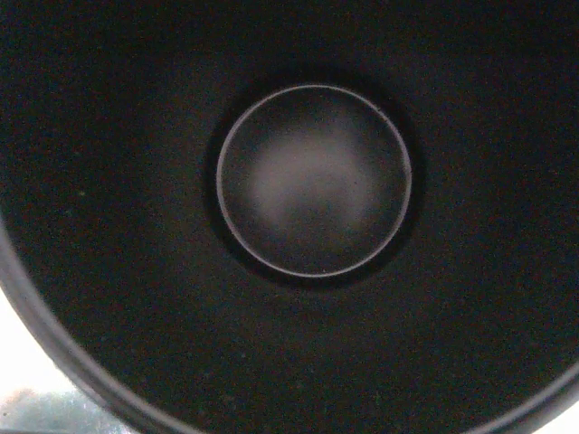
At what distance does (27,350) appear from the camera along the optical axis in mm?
155

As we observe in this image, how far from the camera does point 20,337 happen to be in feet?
0.508

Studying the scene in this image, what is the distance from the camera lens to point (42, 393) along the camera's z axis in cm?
15.6
